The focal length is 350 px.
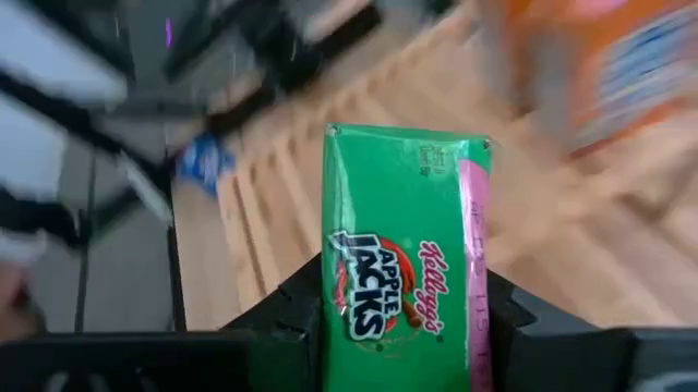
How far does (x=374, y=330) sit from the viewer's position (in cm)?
6.5

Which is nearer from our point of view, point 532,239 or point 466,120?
point 532,239

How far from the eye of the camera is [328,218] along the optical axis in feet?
0.233

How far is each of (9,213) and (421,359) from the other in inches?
35.52

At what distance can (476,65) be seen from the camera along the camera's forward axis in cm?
32.6

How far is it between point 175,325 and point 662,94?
0.646 meters

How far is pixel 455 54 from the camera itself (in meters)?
0.344

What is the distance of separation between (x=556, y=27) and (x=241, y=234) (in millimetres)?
306

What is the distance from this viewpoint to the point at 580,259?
223 millimetres

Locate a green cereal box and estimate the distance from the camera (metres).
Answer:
[406, 261], 0.067 metres

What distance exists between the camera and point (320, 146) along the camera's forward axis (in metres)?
0.364

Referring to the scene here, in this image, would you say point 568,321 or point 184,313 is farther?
point 184,313

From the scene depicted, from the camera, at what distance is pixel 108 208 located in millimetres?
818

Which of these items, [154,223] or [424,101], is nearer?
[424,101]

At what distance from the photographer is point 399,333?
0.214 feet

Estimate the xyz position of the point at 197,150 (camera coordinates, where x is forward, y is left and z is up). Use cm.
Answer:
(50.7, 22.7, 6.5)

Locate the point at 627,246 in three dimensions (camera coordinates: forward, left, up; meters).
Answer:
(0.215, -0.167, -0.031)

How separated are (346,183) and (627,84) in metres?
0.204
